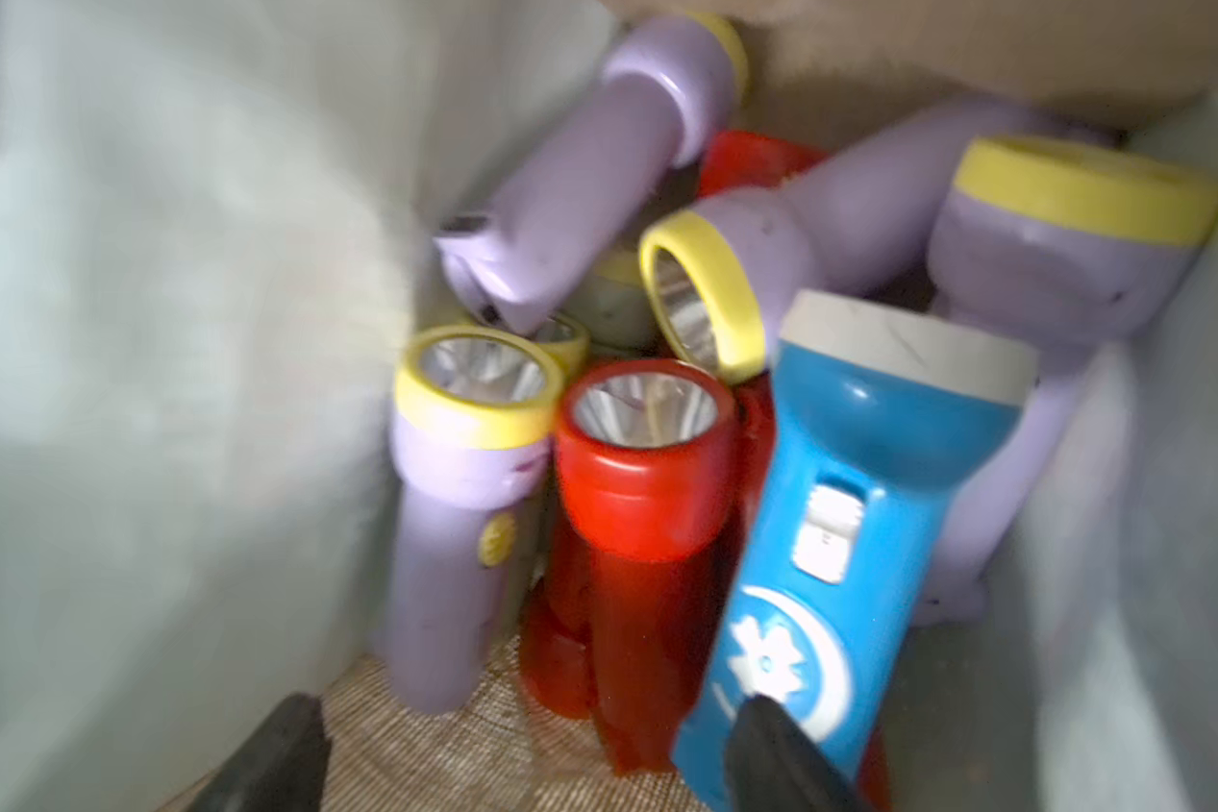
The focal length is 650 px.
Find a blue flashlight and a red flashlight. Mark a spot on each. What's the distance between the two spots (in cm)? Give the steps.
Blue flashlight: at (899, 389), depth ≈ 12.3 cm
Red flashlight: at (649, 413), depth ≈ 16.3 cm
Offset across the image ≈ 4.1 cm
Depth offset = 16.3 - 12.3 = 4.0 cm
Distance = sqrt(offset across the image^2 + depth offset^2) = sqrt(4.1^2 + 4.0^2) = 5.7 cm
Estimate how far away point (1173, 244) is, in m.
0.129
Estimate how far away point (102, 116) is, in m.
0.109
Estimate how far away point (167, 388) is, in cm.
14.3
